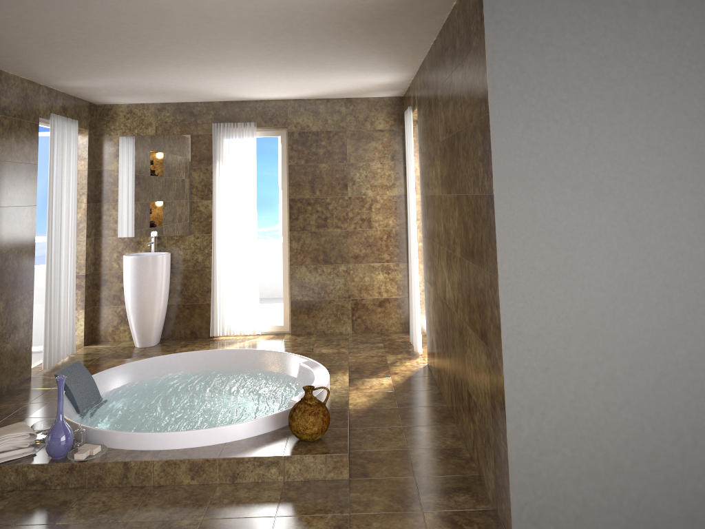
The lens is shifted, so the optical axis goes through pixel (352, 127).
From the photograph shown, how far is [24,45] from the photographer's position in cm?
398

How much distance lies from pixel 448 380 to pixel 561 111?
222 centimetres

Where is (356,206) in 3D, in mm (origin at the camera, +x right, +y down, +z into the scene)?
(41, 843, 6374)

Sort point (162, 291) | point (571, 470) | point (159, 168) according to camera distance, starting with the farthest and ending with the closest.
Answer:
point (159, 168), point (162, 291), point (571, 470)

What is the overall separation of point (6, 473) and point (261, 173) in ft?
63.1

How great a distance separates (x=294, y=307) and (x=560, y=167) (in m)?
4.30

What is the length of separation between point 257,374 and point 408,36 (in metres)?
2.84

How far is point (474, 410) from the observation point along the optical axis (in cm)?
313

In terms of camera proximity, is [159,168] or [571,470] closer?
[571,470]

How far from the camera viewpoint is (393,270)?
630 centimetres

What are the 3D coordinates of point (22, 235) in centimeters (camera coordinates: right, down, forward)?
(-273, 90, 492)

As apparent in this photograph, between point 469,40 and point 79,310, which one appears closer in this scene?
point 469,40

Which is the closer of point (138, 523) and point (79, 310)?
point (138, 523)

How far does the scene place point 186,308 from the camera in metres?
6.24

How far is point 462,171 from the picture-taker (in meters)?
3.29

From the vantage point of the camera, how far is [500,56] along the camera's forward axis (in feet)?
8.74

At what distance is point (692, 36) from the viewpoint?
8.79 ft

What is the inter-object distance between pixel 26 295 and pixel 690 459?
15.8 ft

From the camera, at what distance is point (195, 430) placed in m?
3.20

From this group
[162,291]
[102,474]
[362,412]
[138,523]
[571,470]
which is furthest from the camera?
[162,291]

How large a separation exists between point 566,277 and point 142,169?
499 cm

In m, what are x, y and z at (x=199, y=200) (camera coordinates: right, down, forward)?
(-1.64, 0.78, 6.37)

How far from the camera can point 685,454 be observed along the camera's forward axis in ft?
8.13
